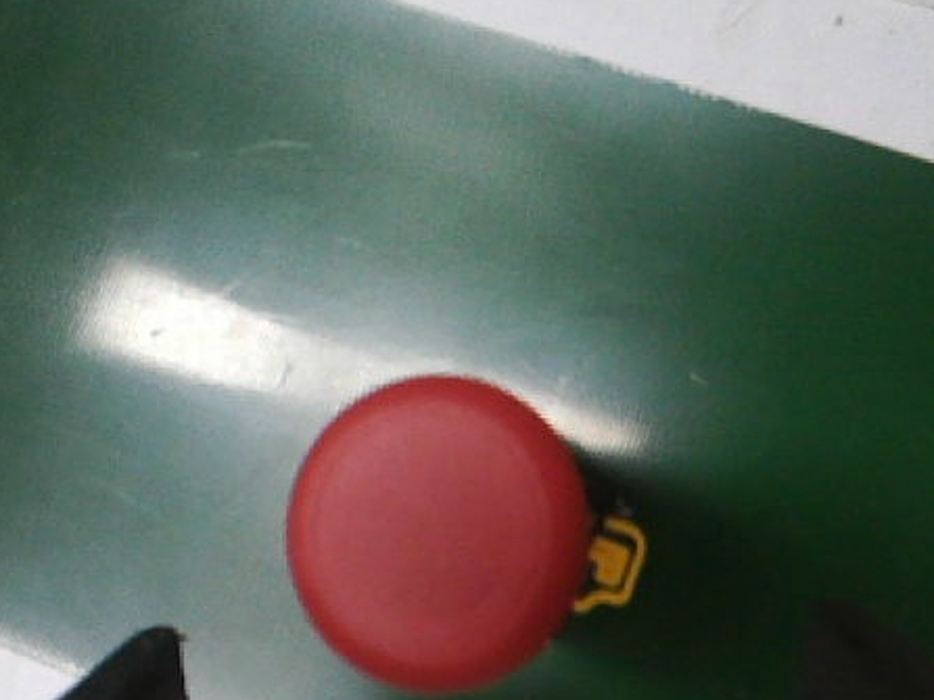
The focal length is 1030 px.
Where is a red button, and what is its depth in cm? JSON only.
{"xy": [437, 517], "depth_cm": 12.1}
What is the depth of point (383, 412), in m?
0.124
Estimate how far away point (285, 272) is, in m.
0.208
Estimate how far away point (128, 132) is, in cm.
21.5
